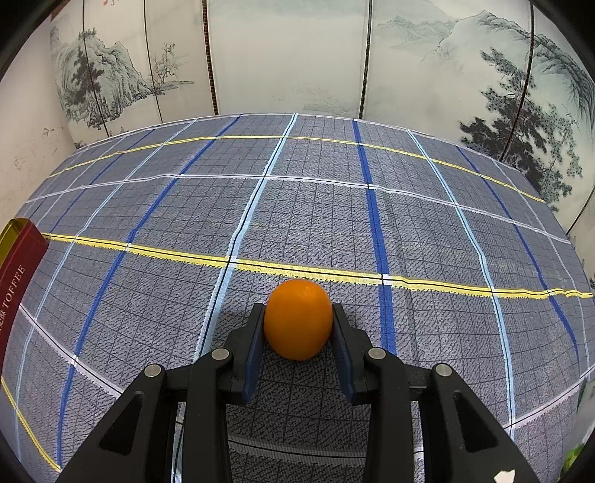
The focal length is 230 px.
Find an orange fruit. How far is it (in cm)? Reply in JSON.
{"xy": [298, 314], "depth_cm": 9.6}
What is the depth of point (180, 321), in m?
0.124
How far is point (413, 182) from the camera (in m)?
0.220
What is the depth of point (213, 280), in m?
0.143
